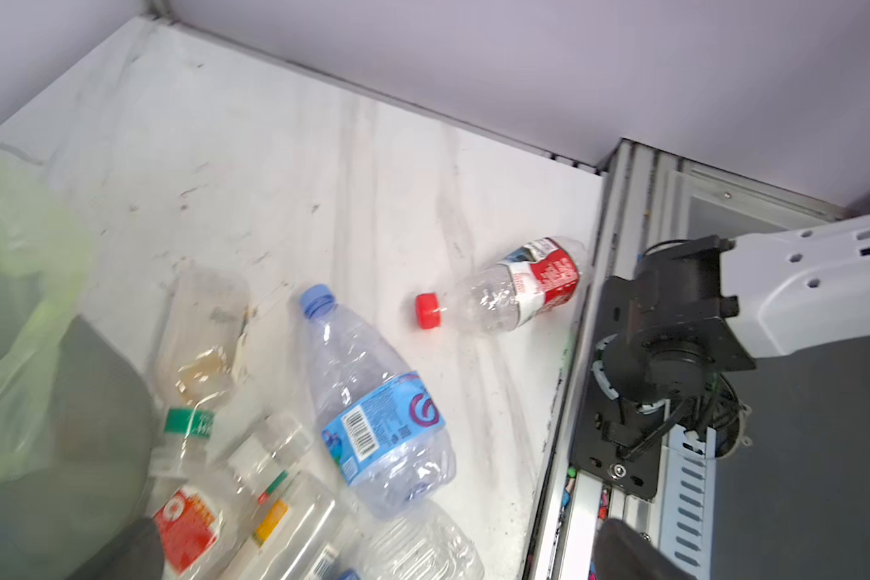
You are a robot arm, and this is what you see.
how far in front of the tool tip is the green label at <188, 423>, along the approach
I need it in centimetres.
19.9 centimetres
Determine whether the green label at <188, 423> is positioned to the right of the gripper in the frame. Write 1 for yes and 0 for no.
0
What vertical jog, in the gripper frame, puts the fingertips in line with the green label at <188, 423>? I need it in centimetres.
down: 14.2 centimetres
